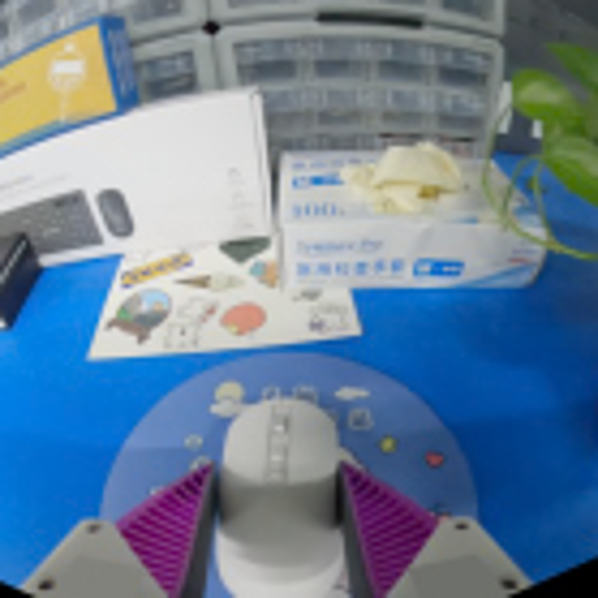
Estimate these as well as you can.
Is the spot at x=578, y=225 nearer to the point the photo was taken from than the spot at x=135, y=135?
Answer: no
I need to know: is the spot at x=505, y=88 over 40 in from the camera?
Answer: no
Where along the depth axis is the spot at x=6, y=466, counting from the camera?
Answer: about 7.4 in
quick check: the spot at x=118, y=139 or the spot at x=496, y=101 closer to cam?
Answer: the spot at x=118, y=139
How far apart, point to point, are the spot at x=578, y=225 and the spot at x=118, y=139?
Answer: about 20.4 in
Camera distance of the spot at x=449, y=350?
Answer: about 10.0 in
